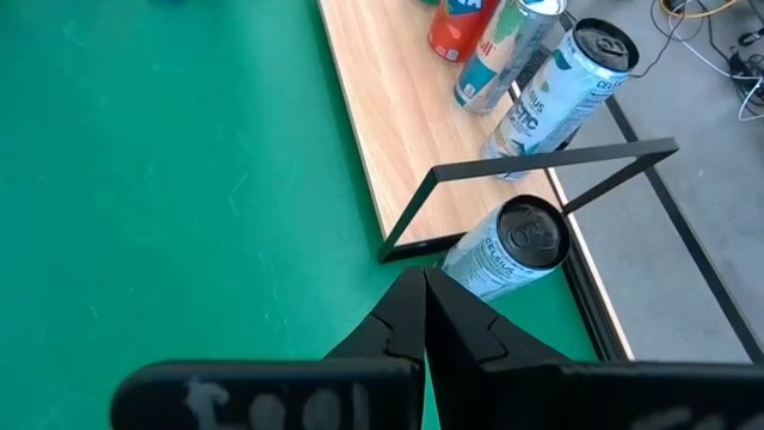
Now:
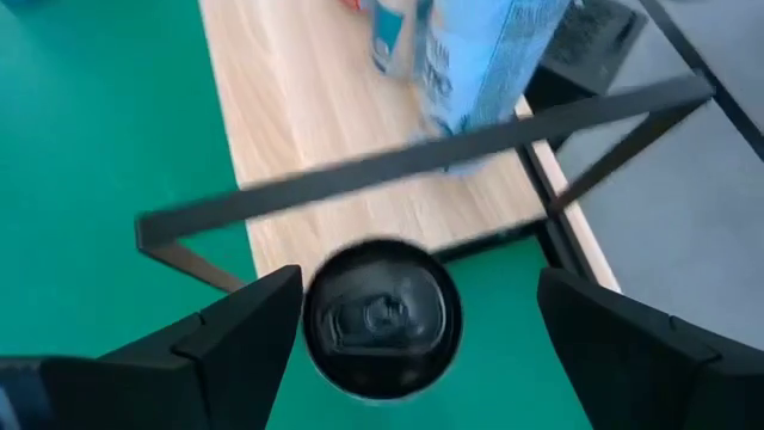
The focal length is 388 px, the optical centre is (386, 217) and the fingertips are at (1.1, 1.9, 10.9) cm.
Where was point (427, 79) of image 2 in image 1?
[519, 117]
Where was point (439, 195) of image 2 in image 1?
[498, 190]
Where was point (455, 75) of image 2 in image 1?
[542, 119]
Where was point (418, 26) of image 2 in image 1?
[500, 81]
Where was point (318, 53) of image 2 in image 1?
[416, 83]
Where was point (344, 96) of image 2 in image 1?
[435, 115]
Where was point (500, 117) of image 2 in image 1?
[556, 146]
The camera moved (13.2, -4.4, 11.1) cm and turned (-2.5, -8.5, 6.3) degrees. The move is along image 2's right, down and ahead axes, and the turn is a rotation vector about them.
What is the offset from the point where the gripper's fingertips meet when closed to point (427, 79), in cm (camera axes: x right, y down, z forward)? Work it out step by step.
Match in image 1: (519, 117)
Lens distortion: small
Without the rotation = (519, 117) rotated by (2.5, 8.5, -6.3) degrees = (575, 73)
Shift in x = 575 - 427 = 148 px
Pixels from centre = 575 - 386 = 189 px
Depth = (focal length * move right - pixels from centre * move ahead) / shift = (388 * 13.2 - 189 * 11.1) / 148 = (5121.6 - 2097.9) / 148 = 3023.7 / 148 = 20.4 cm
Right of the camera = (x - centre x) * depth / focal length = (427 - 386) * 20.4 / 388 = 2.2 cm
Down from the camera = (y - centre y) * depth / focal length = (79 - 217) * 20.4 / 388 = -7.3 cm
Offset = (right, down, depth) - fingertips = (2.2, -7.3, 20.4) - (1.1, 1.9, 10.9) = (1.1, -9.2, 9.5) cm
Would closing now pinch that exact spot? no
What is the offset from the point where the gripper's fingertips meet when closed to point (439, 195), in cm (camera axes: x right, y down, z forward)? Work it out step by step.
Match in image 1: (498, 190)
Lens distortion: small
Without the rotation = (498, 190) rotated by (2.5, 8.5, -6.3) degrees = (559, 155)
Shift in x = 559 - 439 = 120 px
Pixels from centre = 559 - 386 = 173 px
Depth = (focal length * move right - pixels from centre * move ahead) / shift = (388 * 13.2 - 173 * 11.1) / 120 = (5121.6 - 1920.3) / 120 = 3201.3 / 120 = 26.7 cm
Right of the camera = (x - centre x) * depth / focal length = (439 - 386) * 26.7 / 388 = 3.6 cm
Down from the camera = (y - centre y) * depth / focal length = (195 - 217) * 26.7 / 388 = -1.5 cm
Offset = (right, down, depth) - fingertips = (3.6, -1.5, 26.7) - (1.1, 1.9, 10.9) = (2.5, -3.4, 15.8) cm
Would closing now pinch that exact spot? no
